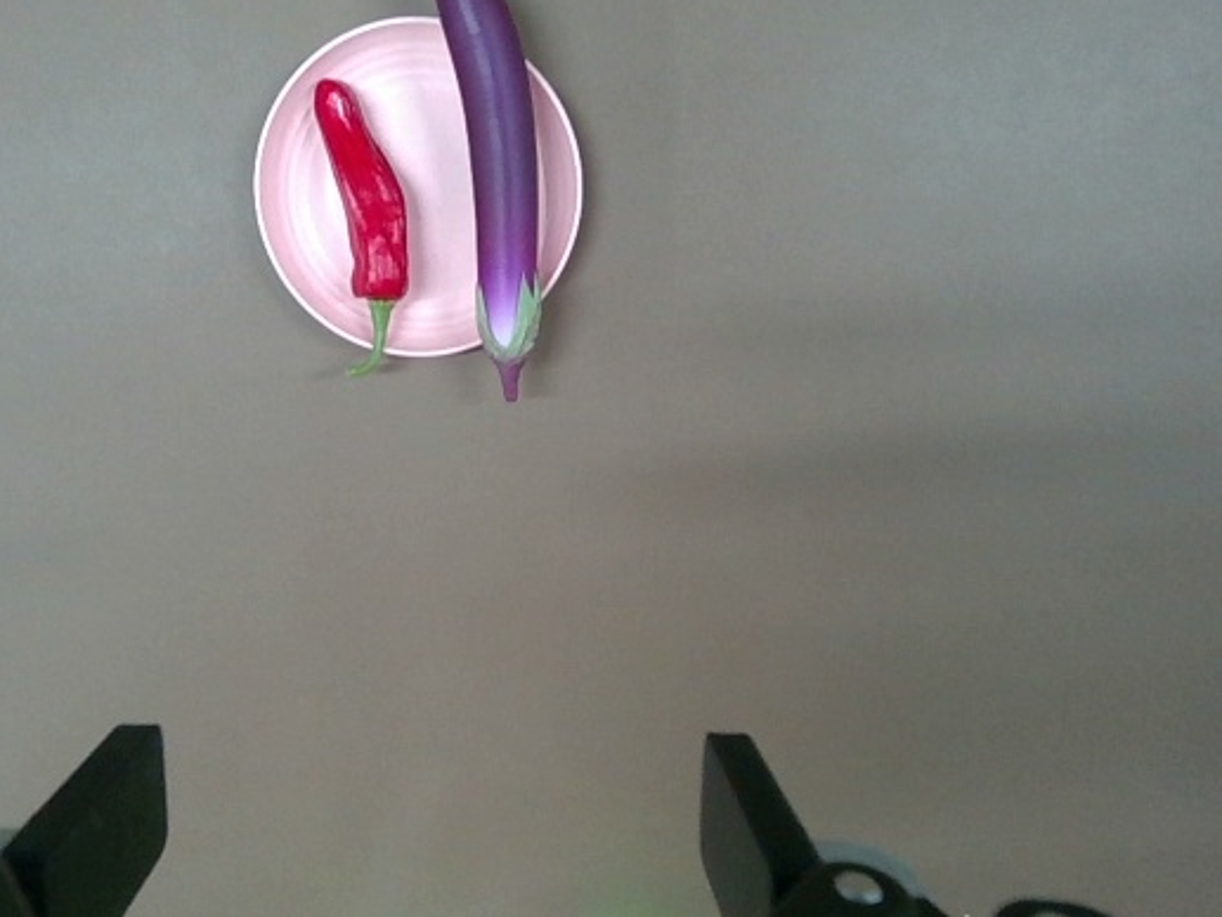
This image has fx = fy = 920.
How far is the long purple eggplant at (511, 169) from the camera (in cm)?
50.3
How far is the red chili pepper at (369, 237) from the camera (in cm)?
53.8
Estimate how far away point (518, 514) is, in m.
0.612
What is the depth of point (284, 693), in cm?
64.5
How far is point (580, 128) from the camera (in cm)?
56.2
